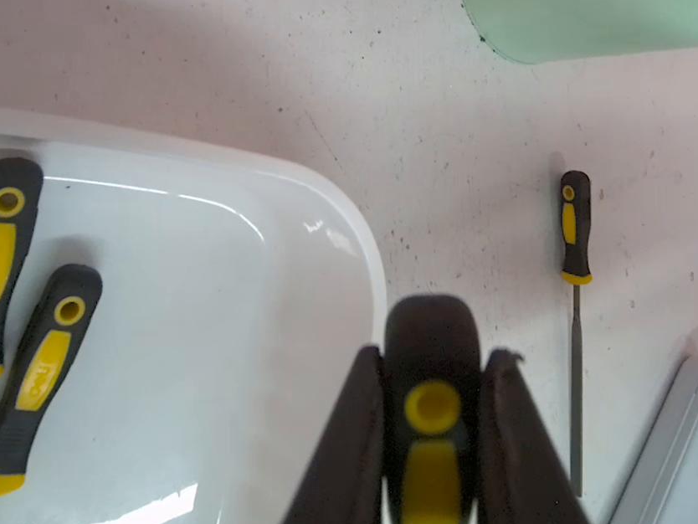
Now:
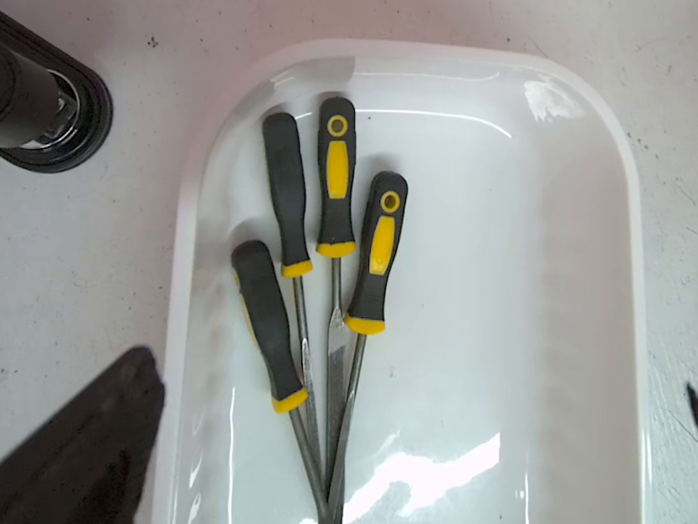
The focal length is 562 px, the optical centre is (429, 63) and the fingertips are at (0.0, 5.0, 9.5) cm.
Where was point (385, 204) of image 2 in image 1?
[61, 315]
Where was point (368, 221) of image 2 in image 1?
[30, 336]
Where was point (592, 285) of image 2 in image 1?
[313, 424]
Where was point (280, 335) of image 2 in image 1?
out of view
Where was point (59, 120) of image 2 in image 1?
out of view
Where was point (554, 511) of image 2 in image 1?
out of view
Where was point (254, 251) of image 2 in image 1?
out of view
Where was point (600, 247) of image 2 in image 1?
[331, 382]
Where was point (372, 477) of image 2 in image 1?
out of view
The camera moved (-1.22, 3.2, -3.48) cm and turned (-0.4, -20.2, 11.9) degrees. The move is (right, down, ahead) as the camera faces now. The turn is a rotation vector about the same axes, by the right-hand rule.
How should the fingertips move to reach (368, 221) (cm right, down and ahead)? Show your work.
Same point in image 1: (30, 336)
Lens distortion: small
With the camera's turn undone = (30, 336) rotated by (0.4, 20.2, -11.9) degrees = (328, 340)
Disparity in y = 340 - 221 = 119 px
Pixels from centre = 340 - 63 = 277 px
Depth = (focal length × move down - pixels from centre × move ahead) / disparity = (562 × 3.2 - 277 × (-3.48)) / 119 = (1798.4 - (-963.96)) / 119 = 2762.36 / 119 = 23.2 cm
Right of the camera ≈ -2.5 cm
Down from the camera ≈ 6.1 cm
Offset = (right, down, depth) - fingertips = (-2.5, 6.1, 23.2) - (0.0, 5.0, 9.5) = (-2.5, 1.1, 13.7) cm
Between the fingers? no
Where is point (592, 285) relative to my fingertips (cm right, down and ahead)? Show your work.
Same point in image 1: (313, 424)
Lens distortion: small
With the camera's turn undone = (313, 424) rotated by (0.4, 20.2, -11.9) degrees = (590, 419)
Disparity in y = 419 - 285 = 134 px
Pixels from centre = 419 - 63 = 356 px
Depth = (focal length × move down - pixels from centre × move ahead) / disparity = (562 × 3.2 - 356 × (-3.48)) / 134 = (1798.4 - (-1238.88)) / 134 = 3037.28 / 134 = 22.7 cm
Right of the camera ≈ 6.6 cm
Down from the camera ≈ 8.4 cm
Offset = (right, down, depth) - fingertips = (6.6, 8.4, 22.7) - (0.0, 5.0, 9.5) = (6.6, 3.4, 13.2) cm
Between the fingers? no
